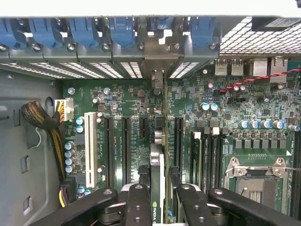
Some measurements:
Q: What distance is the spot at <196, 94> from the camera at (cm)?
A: 21.7 cm
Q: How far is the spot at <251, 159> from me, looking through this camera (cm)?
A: 22.0 cm
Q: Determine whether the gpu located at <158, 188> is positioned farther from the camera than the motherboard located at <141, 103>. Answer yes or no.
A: no
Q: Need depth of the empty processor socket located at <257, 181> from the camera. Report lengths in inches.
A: 8.7 in
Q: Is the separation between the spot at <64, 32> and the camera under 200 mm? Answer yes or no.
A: yes
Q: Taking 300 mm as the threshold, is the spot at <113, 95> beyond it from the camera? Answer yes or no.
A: no
